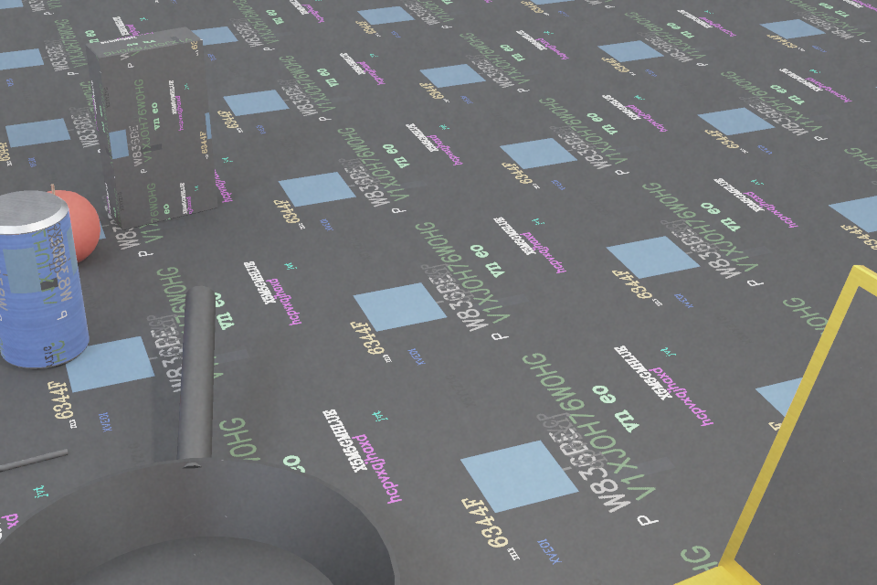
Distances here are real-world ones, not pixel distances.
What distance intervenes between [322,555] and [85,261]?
17.82 inches

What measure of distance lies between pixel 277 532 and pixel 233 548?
0.094 ft

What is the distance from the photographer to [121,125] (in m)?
1.12

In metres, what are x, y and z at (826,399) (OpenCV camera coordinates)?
(0.215, 0.060, 0.714)

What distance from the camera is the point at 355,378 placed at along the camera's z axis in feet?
3.16

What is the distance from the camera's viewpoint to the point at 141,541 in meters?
0.80

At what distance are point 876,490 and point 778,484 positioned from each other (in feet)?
0.22

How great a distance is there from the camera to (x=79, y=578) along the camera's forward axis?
30.35 inches

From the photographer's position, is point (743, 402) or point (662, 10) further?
point (662, 10)

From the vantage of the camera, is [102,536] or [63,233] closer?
[102,536]

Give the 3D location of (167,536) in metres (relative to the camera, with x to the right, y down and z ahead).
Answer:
(-0.168, 0.151, 0.800)

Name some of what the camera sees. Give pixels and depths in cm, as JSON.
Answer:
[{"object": "can", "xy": [39, 282], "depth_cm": 93.1}]

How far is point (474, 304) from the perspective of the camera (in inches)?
41.56

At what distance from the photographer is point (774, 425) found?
91.3 centimetres

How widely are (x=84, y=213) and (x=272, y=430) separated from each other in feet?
0.99

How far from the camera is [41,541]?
758 mm

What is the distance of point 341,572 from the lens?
2.505 feet

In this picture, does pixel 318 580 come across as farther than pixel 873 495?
Yes
